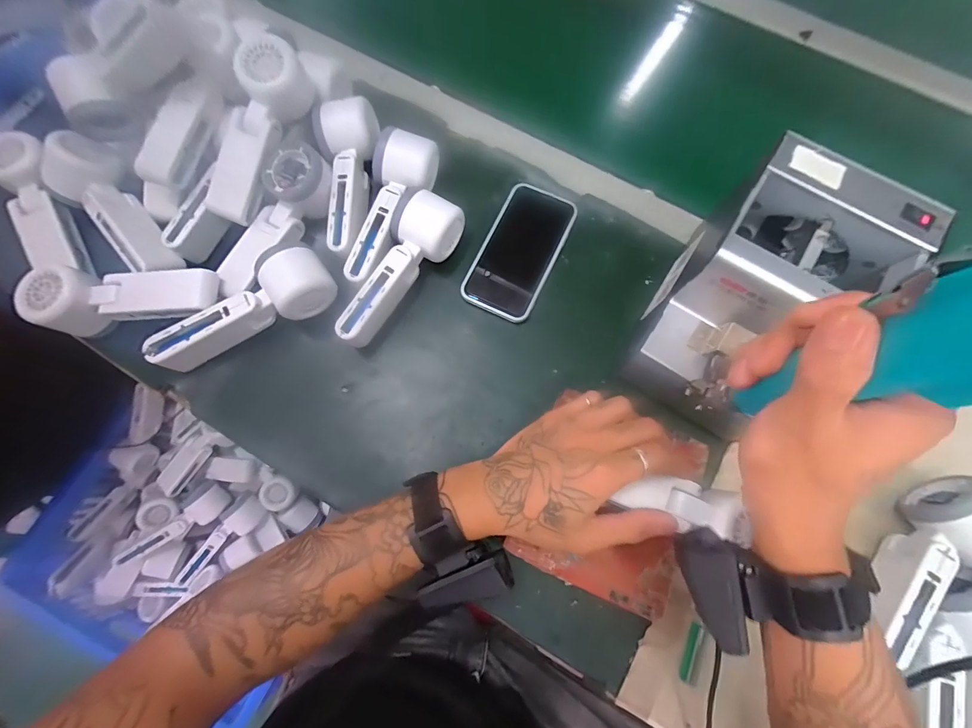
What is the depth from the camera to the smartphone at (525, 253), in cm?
42.4
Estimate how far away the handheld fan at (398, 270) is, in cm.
39.6
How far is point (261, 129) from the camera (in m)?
0.370
